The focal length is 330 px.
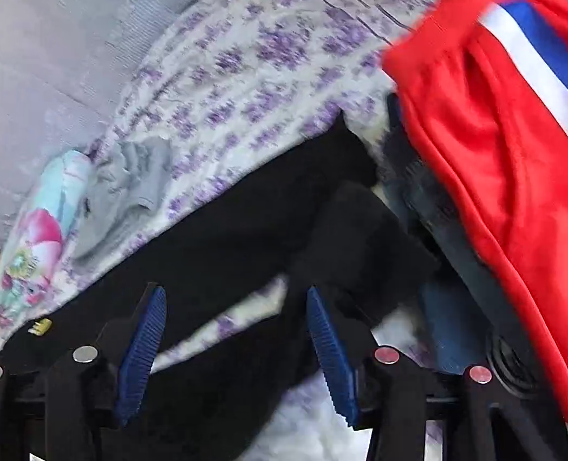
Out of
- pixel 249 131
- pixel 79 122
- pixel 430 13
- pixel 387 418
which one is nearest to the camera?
pixel 387 418

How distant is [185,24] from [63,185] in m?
0.51

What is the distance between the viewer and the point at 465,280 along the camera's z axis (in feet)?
0.47

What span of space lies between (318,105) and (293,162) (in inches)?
3.86

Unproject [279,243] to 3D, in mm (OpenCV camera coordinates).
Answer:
(-4, 11, 274)

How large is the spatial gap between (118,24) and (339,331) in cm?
73.9

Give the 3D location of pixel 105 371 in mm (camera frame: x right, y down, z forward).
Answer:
(-41, 35, 67)

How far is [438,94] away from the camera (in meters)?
0.13

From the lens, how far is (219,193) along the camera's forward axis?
0.37 m

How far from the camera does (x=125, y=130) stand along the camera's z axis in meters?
0.65

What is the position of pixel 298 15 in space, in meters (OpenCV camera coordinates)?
(0.033, -0.324, 0.434)

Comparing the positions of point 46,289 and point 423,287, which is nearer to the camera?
point 423,287

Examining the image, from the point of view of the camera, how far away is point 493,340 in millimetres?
130

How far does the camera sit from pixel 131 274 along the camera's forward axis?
1.293ft

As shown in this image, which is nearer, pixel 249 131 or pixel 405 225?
pixel 405 225

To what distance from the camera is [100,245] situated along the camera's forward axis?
1.671 ft

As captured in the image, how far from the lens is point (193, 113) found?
556mm

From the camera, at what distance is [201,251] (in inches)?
13.02

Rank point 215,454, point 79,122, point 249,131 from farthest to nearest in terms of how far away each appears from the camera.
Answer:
point 79,122
point 249,131
point 215,454

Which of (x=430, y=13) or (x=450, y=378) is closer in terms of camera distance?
(x=450, y=378)

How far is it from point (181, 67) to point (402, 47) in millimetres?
523

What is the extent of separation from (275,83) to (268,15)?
0.12m

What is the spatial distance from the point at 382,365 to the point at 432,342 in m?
0.10
